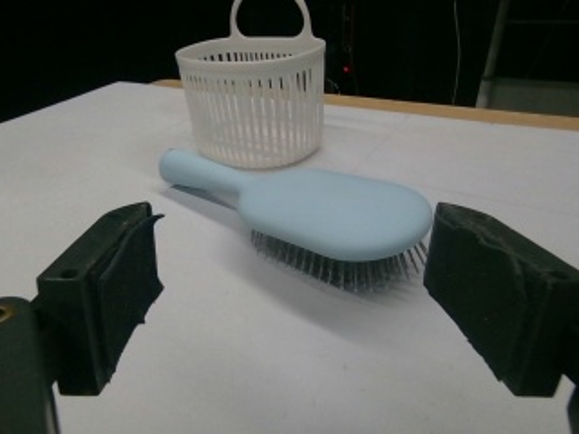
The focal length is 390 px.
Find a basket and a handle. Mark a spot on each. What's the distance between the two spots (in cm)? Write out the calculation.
Basket: at (250, 76), depth ≈ 29.1 cm
Handle: at (187, 169), depth ≈ 30.6 cm
Offset in the image plane ≈ 8.3 cm
Depth offset = 30.6 - 29.1 = 1.5 cm
Straight-line distance = √(offset in the image plane² + depth offset²) = √(8.3² + 1.5²) = 8.4 cm
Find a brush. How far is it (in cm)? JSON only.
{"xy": [339, 223], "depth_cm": 19.4}
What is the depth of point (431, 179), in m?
0.300
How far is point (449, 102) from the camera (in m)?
1.552
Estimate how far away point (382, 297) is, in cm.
20.7
